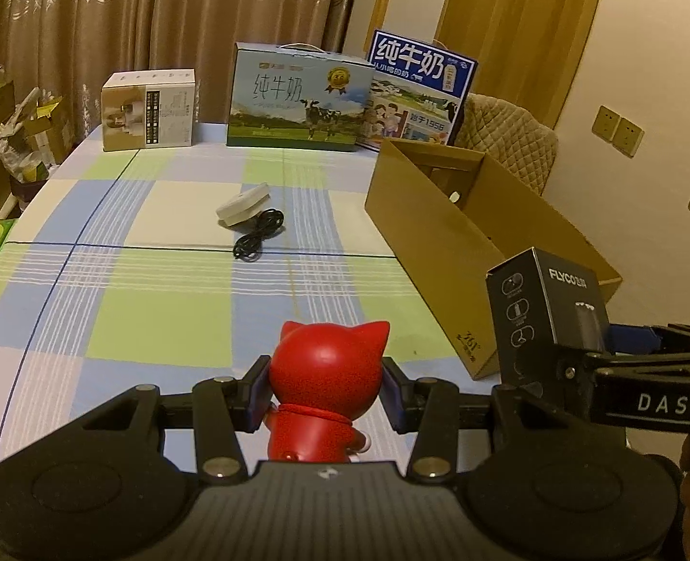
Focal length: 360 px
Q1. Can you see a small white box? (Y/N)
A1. Y

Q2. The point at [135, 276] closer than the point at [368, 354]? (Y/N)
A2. N

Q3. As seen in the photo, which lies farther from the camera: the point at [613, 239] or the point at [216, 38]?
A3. the point at [216, 38]

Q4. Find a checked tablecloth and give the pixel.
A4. [154, 309]

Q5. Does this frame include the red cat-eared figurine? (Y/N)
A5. Y

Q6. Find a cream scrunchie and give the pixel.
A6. I can't see the cream scrunchie here.

